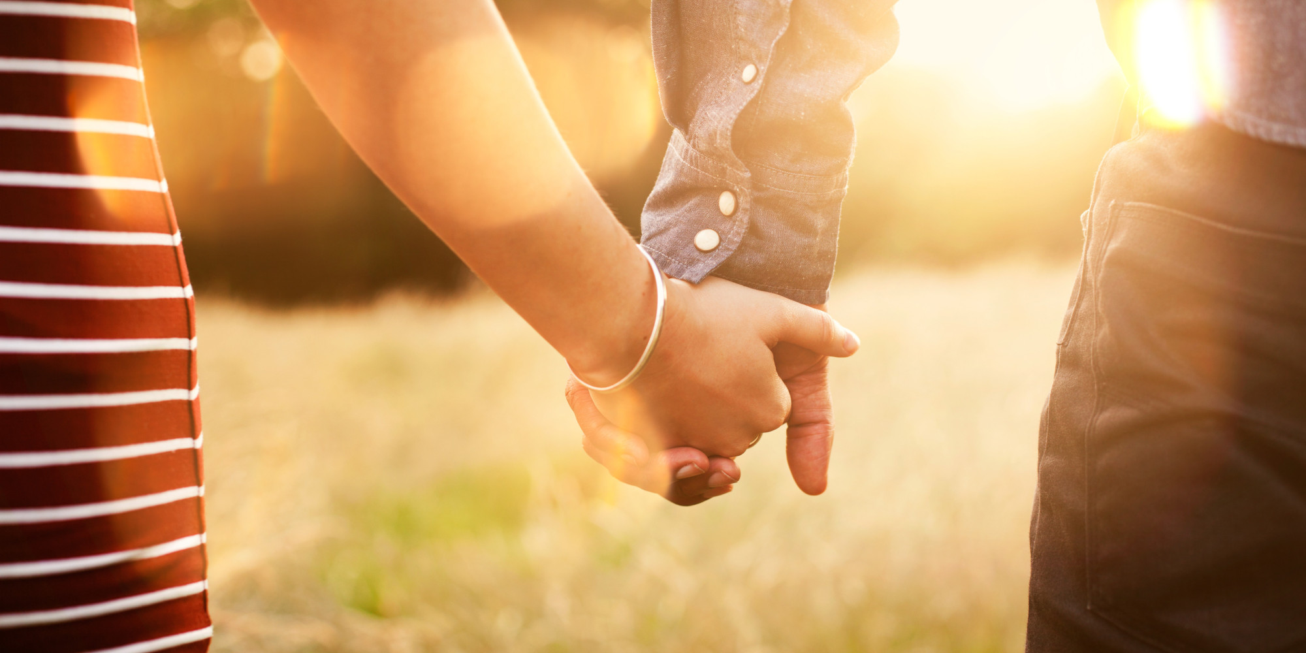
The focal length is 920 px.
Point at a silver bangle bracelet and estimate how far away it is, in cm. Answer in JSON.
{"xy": [652, 335], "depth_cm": 42.5}
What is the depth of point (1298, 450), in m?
0.330
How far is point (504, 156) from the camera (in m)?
0.370
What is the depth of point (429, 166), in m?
0.366
